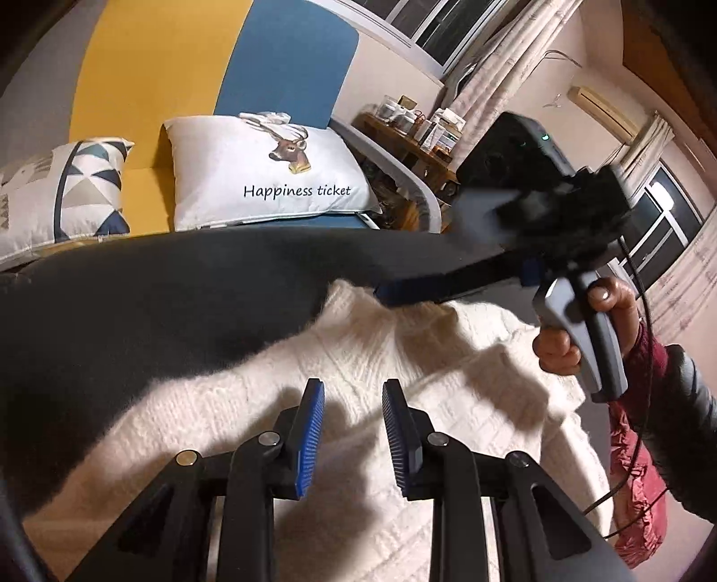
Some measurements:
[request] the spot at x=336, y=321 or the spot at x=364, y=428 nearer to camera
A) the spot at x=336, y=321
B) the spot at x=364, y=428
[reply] B) the spot at x=364, y=428
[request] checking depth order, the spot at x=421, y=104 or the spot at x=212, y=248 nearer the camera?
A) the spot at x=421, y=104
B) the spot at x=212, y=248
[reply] B) the spot at x=212, y=248
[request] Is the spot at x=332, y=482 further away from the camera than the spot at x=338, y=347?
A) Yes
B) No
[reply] B) No
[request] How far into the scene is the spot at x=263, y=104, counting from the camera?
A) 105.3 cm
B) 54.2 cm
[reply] B) 54.2 cm
